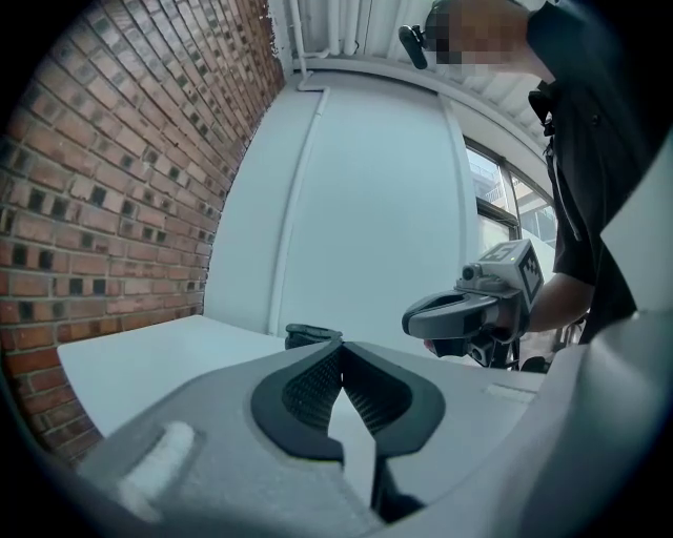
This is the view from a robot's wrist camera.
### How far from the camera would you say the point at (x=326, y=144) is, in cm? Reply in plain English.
74.6 cm, roughly.

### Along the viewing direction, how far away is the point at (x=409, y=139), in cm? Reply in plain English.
Somewhere near 76.6 cm.

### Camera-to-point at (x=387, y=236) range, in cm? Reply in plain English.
Estimated at 70.7 cm.

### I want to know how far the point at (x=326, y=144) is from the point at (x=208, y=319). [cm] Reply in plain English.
approx 105.5 cm

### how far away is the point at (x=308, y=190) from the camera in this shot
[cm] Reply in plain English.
Around 71.8 cm.

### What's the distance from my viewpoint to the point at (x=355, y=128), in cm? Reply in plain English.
That's 76.3 cm.

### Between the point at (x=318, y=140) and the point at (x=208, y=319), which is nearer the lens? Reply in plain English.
The point at (x=208, y=319) is nearer the lens.

